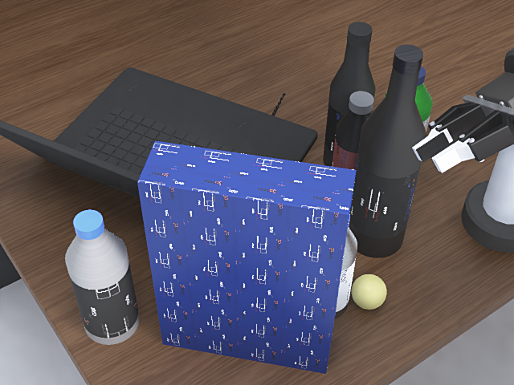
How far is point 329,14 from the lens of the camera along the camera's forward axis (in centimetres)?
137.3

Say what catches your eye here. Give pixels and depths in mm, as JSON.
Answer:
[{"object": "bottle", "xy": [389, 161], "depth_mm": 873}, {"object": "box", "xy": [246, 252], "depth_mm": 750}]

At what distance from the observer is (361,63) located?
0.98 metres

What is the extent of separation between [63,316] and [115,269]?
15.9 cm

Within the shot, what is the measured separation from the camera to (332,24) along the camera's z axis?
1354 millimetres

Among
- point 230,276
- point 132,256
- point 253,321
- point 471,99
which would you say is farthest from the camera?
point 132,256

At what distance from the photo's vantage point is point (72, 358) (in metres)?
0.92

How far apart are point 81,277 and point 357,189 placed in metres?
0.35

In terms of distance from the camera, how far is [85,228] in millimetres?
790

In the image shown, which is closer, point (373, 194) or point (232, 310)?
point (232, 310)

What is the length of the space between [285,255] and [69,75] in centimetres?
65.9

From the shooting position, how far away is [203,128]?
1.15 metres

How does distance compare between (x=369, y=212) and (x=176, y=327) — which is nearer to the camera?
(x=176, y=327)

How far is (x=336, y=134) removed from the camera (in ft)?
3.27

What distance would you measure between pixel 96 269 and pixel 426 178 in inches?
20.18

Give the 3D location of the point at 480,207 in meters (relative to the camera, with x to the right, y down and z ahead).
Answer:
(0.295, 0.020, 1.017)

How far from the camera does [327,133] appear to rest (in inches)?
42.24

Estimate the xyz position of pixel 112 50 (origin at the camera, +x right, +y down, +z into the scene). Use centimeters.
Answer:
(-24.5, -24.1, 129.9)
